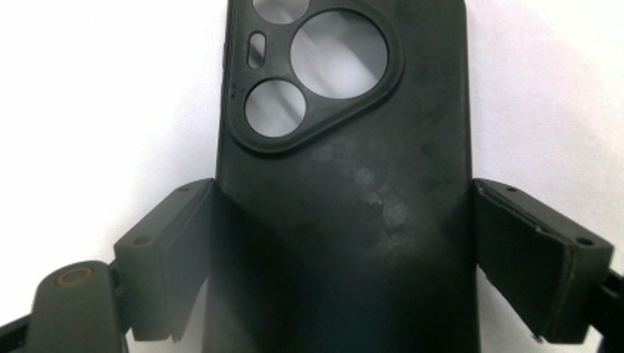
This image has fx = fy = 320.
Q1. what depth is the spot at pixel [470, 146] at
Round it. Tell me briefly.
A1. 3 inches or so.

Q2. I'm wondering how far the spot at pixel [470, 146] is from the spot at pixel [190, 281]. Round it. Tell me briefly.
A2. Around 3 inches.

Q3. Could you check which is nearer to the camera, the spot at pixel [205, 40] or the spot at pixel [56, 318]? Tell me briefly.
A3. Looks like the spot at pixel [56, 318].

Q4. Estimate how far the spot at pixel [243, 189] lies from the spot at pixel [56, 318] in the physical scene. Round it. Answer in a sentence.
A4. It comes to 2 inches.

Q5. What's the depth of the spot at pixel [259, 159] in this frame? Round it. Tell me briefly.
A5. About 3 inches.

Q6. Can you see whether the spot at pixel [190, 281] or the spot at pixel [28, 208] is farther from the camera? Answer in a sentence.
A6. The spot at pixel [28, 208] is further.

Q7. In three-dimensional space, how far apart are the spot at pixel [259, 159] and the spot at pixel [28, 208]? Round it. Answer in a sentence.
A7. My estimate is 4 inches.

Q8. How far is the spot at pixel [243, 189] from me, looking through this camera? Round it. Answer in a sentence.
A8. The camera is 3 inches from the spot at pixel [243, 189].

